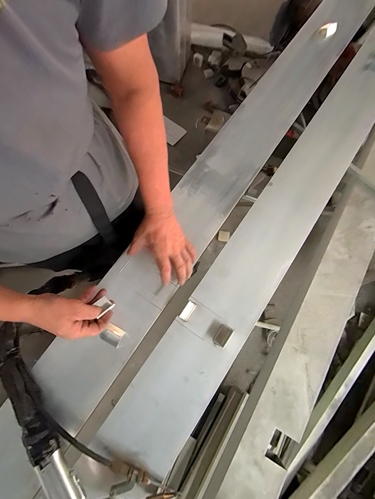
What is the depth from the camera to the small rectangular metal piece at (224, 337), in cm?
47.1
